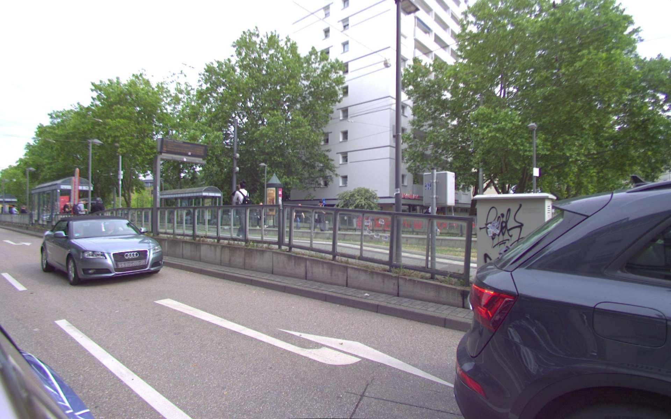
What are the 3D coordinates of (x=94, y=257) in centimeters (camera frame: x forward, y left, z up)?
(742, 502, -101)

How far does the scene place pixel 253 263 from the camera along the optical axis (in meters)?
7.64

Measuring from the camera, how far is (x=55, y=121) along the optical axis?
50.2 metres

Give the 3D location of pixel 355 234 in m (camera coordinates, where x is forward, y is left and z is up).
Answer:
(17.39, -1.24, -1.27)

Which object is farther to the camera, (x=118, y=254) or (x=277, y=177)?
(x=277, y=177)

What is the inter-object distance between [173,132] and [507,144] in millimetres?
34899

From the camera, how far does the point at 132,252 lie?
7.73 meters

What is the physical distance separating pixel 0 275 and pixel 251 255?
20.7 ft

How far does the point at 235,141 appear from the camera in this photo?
37821 mm

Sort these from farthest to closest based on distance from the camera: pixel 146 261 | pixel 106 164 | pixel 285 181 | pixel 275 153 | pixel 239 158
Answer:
pixel 106 164 → pixel 275 153 → pixel 239 158 → pixel 285 181 → pixel 146 261

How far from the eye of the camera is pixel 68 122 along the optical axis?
5126 cm

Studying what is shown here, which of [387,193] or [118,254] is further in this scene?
[387,193]

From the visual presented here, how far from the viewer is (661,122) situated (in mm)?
25395

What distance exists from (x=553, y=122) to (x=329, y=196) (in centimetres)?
2601

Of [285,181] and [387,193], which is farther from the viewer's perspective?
[387,193]

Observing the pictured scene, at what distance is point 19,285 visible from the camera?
23.8ft

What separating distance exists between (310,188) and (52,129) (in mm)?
37896

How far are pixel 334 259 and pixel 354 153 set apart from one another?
3708 cm

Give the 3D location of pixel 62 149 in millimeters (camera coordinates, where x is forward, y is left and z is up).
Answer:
(48178, 37086, 7882)

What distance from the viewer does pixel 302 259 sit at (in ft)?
21.8

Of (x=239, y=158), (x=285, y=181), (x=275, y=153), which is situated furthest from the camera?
(x=275, y=153)

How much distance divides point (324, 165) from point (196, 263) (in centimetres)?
3111

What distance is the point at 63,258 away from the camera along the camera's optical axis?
7.72 meters
